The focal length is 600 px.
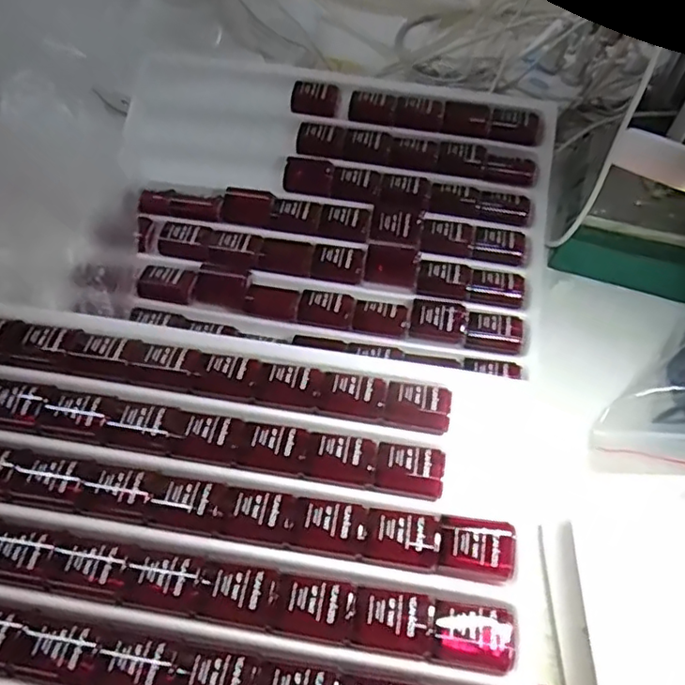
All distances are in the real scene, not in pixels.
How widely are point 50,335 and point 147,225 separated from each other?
15.6cm

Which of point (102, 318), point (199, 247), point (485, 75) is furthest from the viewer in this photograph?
point (485, 75)

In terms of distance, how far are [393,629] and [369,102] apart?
1.425ft

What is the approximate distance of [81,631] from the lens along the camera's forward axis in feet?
1.016

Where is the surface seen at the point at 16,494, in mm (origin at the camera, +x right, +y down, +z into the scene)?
(-186, 87, 343)

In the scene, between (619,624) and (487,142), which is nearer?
(619,624)

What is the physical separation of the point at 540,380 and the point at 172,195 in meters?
0.340

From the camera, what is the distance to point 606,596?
319 mm

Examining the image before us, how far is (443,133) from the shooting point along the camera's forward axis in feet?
1.779

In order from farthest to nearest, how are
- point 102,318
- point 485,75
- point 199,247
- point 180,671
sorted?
point 485,75, point 199,247, point 102,318, point 180,671

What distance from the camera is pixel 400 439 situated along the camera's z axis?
0.366 meters

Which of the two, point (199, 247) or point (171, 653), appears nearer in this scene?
point (171, 653)

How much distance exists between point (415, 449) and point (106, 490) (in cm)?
18.0

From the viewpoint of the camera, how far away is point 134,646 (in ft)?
0.997

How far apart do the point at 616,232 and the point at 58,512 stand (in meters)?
0.433

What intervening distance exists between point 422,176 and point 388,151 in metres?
0.040

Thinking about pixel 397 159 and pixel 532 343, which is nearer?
pixel 532 343

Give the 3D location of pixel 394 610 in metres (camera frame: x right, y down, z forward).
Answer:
(0.027, 0.137, 0.307)

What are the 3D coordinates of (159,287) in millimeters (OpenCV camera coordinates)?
(-145, -43, 475)

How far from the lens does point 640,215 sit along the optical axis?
0.471 m

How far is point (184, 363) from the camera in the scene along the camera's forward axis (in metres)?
0.382

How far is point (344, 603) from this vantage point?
309 mm

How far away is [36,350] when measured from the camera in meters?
0.386
